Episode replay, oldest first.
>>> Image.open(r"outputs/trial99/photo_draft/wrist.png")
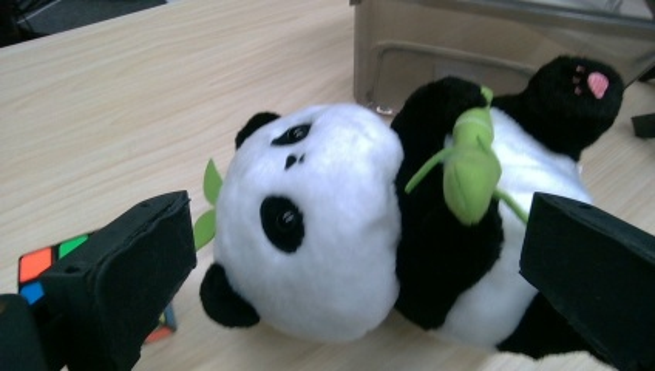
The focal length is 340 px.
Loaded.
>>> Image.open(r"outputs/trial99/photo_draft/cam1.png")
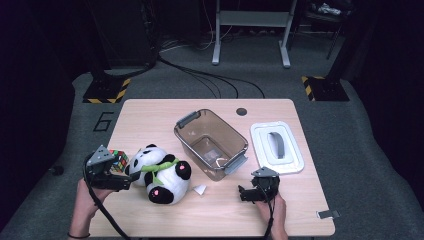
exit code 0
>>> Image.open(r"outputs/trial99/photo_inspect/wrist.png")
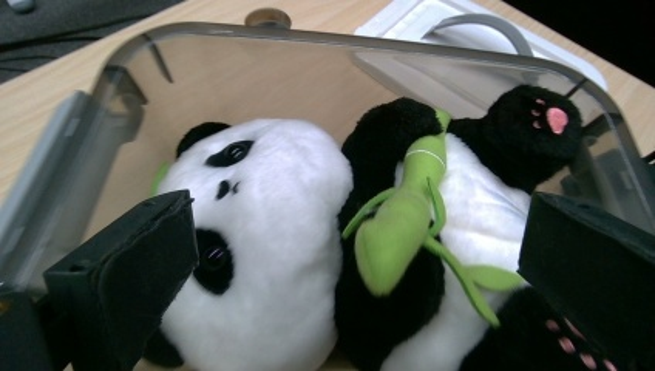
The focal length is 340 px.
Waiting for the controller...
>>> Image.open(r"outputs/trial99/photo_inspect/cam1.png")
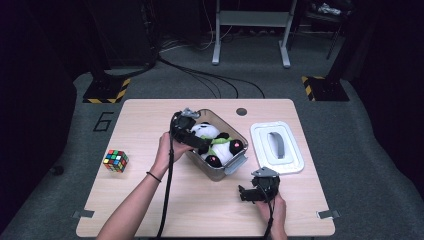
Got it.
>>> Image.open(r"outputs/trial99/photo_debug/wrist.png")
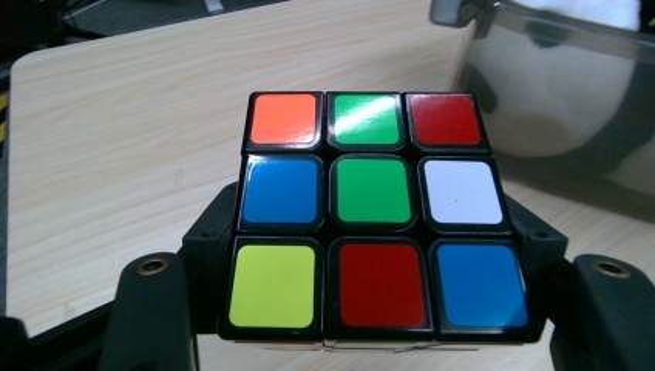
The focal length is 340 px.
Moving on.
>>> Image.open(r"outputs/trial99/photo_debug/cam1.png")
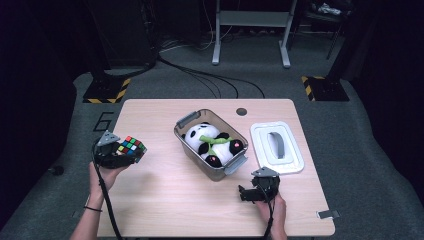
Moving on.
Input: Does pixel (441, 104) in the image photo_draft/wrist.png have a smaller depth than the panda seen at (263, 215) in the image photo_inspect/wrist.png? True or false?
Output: false
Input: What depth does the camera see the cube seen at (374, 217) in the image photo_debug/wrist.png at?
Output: approx. 7.5 centimeters
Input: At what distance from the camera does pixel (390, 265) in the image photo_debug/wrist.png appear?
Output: approx. 7.0 centimeters
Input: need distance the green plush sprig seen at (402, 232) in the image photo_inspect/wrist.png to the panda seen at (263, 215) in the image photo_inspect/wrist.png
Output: approx. 5.4 centimeters
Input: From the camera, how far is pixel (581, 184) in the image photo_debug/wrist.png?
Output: approx. 24.7 centimeters
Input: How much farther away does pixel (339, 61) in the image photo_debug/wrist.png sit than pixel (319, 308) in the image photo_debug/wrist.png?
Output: approx. 28.4 centimeters
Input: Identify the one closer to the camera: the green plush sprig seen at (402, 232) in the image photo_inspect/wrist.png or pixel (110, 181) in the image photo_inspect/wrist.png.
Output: the green plush sprig seen at (402, 232) in the image photo_inspect/wrist.png
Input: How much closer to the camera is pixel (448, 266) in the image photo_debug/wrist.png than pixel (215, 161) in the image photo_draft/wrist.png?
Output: 21.9 centimeters
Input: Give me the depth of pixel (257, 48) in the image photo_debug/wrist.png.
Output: approx. 35.6 centimeters
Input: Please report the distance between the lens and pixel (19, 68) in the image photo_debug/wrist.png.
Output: approx. 32.0 centimeters
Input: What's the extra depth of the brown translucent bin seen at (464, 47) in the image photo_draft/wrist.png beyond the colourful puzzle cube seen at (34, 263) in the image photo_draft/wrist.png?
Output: approx. 6.3 centimeters
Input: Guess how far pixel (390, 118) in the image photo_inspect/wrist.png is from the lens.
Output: approx. 16.7 centimeters
